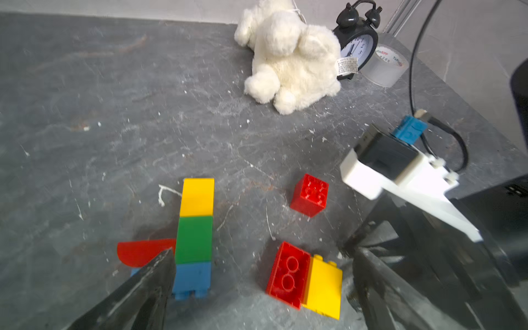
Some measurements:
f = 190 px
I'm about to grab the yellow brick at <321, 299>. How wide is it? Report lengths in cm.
Approximately 3.5cm.
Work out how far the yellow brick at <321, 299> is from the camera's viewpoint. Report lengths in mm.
Maybe 171mm.
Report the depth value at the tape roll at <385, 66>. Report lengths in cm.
Approximately 42.0cm.
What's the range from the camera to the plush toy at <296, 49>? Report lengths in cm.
Roughly 26.9cm from the viewpoint.
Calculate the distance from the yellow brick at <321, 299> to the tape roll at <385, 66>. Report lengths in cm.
~46.1cm
